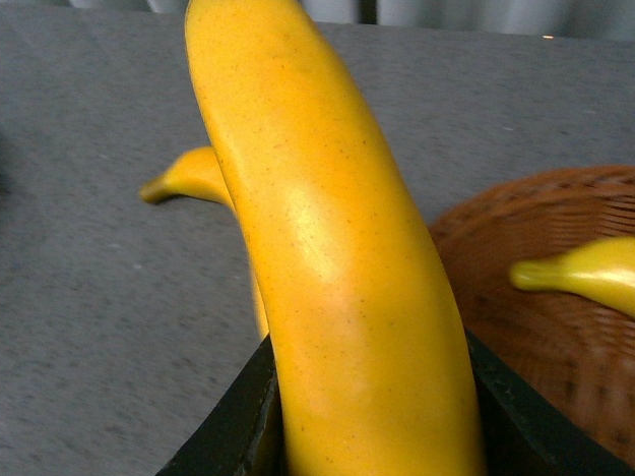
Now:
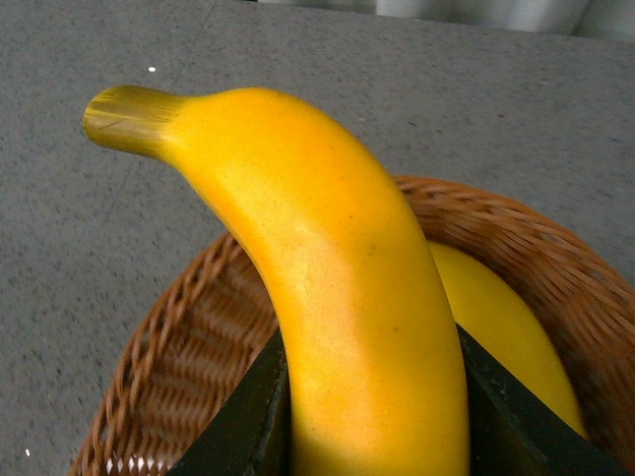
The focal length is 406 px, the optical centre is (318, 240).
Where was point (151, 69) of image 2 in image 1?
hidden
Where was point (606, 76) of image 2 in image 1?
out of view
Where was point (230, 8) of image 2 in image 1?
[350, 25]
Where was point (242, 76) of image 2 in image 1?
[372, 86]
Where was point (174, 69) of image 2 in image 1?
hidden
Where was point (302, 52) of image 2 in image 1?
[431, 62]
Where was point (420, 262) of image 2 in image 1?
moved
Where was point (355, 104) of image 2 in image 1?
[498, 109]
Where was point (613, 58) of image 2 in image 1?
out of view
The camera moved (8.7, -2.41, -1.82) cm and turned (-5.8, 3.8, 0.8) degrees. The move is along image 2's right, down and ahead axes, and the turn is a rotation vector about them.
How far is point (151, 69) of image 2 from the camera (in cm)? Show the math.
In image 1: hidden, so can't triangulate
Depth by eye ≈ 36.1 cm
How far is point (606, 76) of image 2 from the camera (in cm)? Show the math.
In image 1: out of view, so can't triangulate
Depth by eye ≈ 31.5 cm
